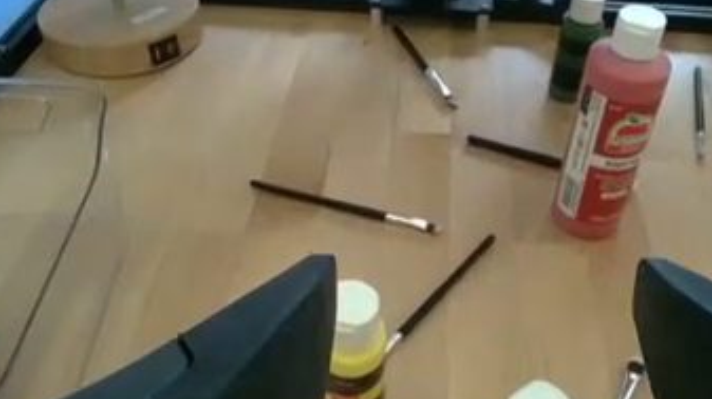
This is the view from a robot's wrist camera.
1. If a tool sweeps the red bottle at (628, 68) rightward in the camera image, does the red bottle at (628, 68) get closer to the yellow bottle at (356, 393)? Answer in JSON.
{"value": "no"}
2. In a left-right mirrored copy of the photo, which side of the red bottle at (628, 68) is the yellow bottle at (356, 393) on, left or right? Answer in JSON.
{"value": "right"}
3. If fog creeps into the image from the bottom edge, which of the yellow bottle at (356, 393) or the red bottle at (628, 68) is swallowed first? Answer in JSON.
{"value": "the yellow bottle"}
